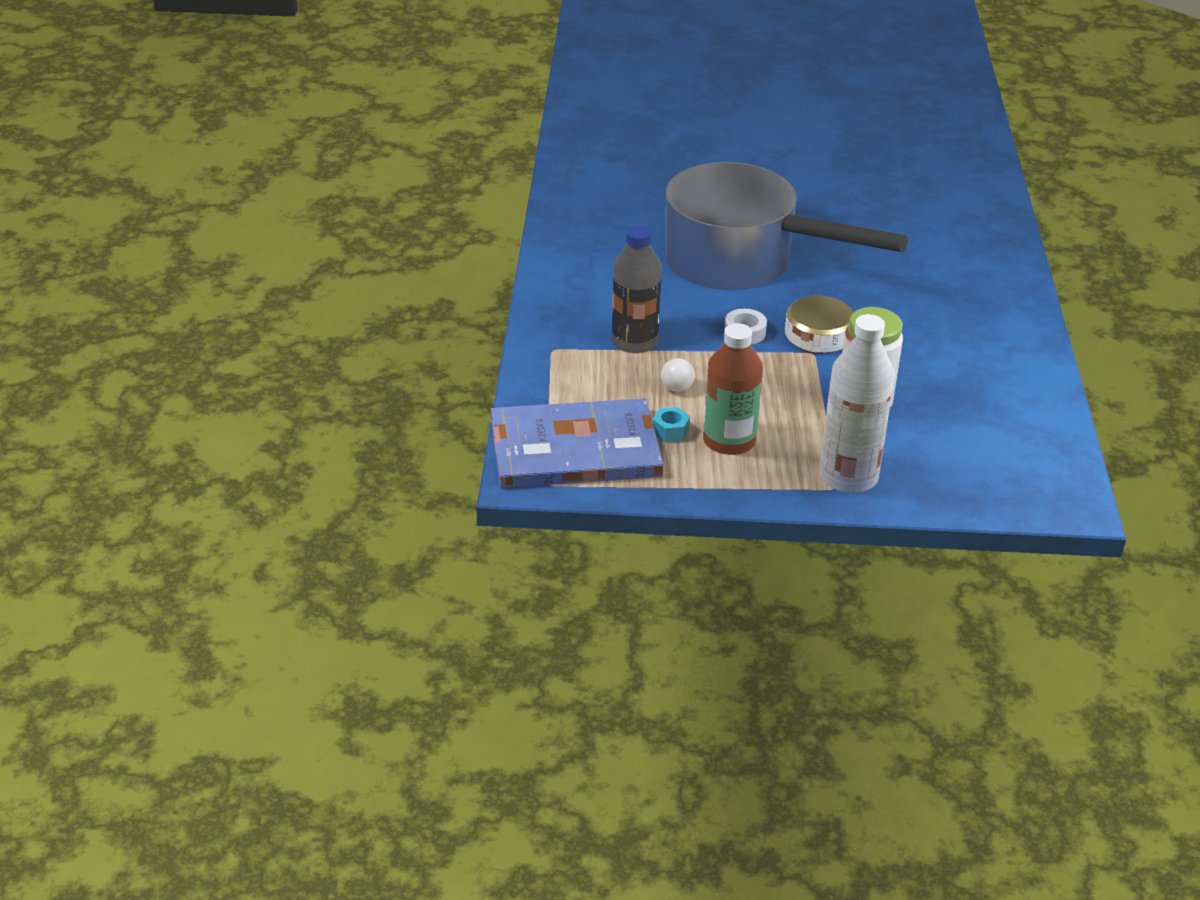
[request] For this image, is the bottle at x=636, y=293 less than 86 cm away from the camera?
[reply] No
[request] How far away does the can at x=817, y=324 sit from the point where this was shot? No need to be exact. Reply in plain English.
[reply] Depth: 211 cm.
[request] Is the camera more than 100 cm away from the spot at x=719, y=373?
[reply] Yes
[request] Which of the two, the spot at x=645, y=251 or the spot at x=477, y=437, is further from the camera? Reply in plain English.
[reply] the spot at x=477, y=437
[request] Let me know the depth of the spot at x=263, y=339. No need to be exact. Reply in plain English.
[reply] I'd say 338 cm.
